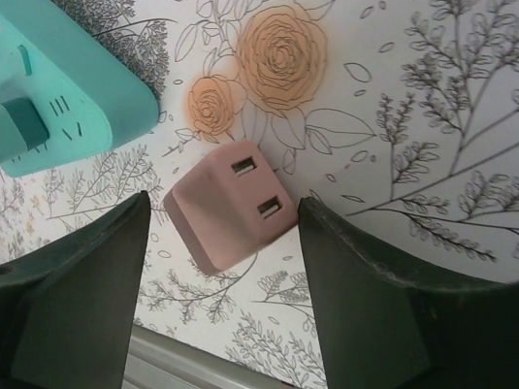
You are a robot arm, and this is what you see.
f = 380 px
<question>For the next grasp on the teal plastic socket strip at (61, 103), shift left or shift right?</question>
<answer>My answer: left.</answer>
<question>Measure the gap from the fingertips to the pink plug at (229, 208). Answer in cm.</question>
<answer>Looks like 0.8 centimetres.</answer>
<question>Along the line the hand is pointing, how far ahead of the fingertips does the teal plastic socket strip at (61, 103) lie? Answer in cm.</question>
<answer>About 5.6 centimetres, forward only.</answer>
